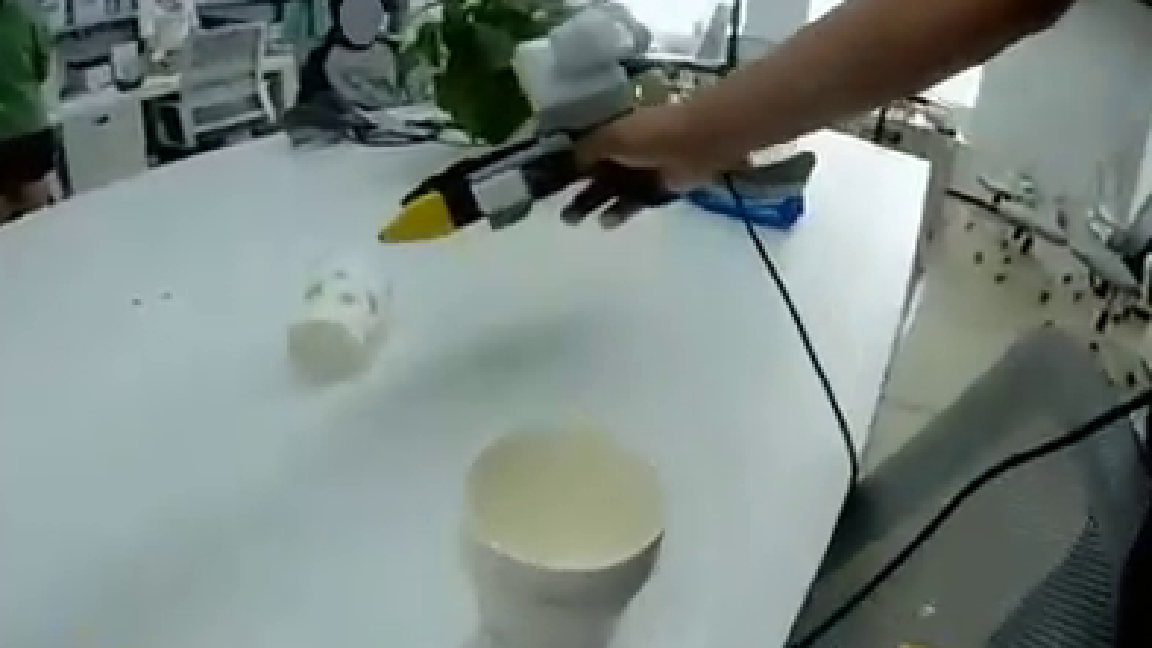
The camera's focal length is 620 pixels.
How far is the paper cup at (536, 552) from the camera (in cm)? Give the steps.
Real size ≈ 6.3 cm
Edge pixels: (467, 552), (655, 552)
Size in pixels = 655 − 467 = 188 px
Depth = focal length × real size ÷ size in pixels = 620 × 6.3 ÷ 188 = 20.8 cm
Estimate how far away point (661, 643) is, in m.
0.276
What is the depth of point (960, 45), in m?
0.271
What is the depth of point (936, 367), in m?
2.093
